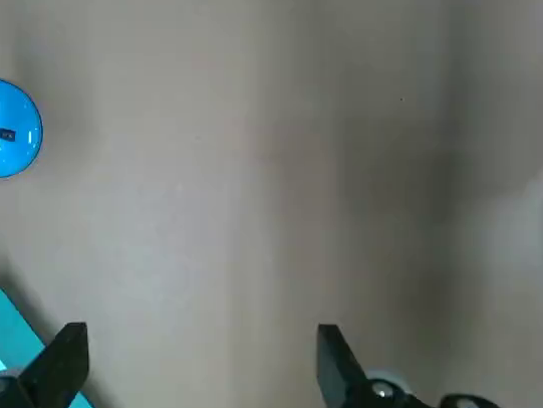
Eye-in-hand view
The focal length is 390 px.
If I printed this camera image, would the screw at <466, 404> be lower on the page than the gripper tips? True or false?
True.
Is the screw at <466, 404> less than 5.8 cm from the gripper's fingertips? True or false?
False.
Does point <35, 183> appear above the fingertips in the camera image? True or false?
True.
